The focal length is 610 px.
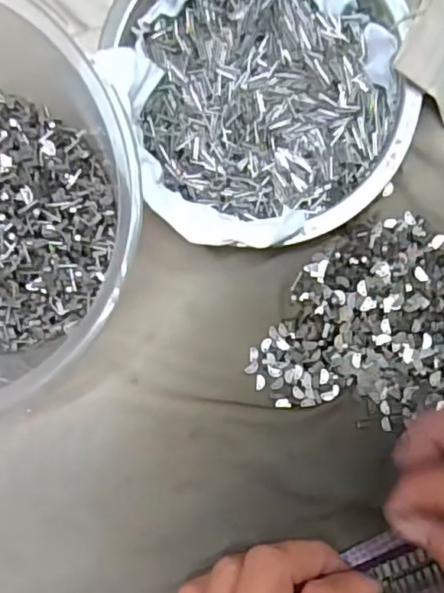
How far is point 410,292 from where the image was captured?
0.249m

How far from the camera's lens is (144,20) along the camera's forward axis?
0.256 metres

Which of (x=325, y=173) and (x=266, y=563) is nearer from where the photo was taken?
(x=266, y=563)

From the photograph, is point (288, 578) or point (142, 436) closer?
point (288, 578)

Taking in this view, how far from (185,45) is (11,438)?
0.578 feet

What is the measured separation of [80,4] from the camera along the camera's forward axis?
0.885 ft

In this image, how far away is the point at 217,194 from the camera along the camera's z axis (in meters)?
0.255

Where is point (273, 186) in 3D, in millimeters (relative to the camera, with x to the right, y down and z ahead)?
(21, -44, 252)

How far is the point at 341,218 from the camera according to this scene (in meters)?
0.238

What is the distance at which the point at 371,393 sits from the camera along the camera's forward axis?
25.5 centimetres

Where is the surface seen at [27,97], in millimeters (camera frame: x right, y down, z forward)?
(-76, -77, 258)

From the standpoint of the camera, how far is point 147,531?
0.255 metres

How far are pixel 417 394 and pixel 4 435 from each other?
0.176 meters

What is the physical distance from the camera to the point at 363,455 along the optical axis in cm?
25.5

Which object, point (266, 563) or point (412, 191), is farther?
point (412, 191)

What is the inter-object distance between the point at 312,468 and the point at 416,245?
0.346ft

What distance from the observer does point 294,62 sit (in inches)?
10.09

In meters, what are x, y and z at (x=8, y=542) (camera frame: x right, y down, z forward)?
(-0.091, 0.105, 0.258)

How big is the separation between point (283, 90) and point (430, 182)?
0.233 ft

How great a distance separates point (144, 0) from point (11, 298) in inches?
5.03

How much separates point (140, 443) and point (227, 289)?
0.075m
